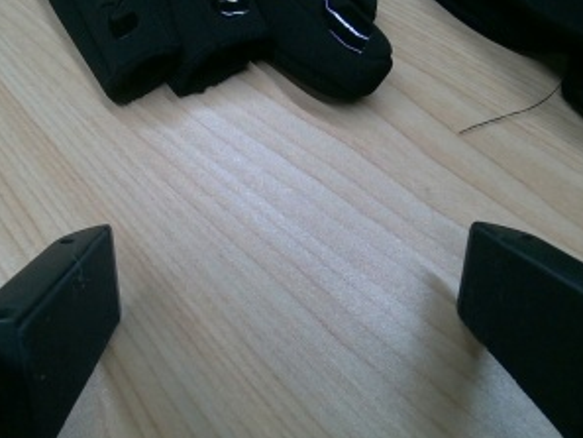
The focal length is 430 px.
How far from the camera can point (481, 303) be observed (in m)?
0.086

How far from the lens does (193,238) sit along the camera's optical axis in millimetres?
109

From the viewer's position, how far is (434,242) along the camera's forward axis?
4.50 inches

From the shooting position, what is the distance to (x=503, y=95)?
0.466 feet

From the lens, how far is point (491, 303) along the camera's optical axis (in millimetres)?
83

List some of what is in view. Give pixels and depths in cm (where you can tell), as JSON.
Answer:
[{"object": "thin dark thread", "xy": [525, 110]}, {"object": "glove", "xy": [228, 20], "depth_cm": 12.7}]

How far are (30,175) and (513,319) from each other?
0.121 m

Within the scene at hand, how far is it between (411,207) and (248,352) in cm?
5.8

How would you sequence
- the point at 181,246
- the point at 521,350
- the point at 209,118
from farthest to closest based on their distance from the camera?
the point at 209,118 → the point at 181,246 → the point at 521,350

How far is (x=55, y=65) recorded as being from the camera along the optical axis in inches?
5.26

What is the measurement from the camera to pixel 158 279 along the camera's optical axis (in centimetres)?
10.3

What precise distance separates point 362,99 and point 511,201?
52mm

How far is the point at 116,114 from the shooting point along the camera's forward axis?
4.96 inches

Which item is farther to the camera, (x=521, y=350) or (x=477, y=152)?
(x=477, y=152)

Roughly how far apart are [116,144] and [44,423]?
0.274 ft

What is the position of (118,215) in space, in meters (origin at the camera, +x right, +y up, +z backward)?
(-0.046, 0.001, -0.110)

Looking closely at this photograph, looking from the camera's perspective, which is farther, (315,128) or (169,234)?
(315,128)

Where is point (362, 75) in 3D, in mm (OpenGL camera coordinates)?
(20, 41, -125)
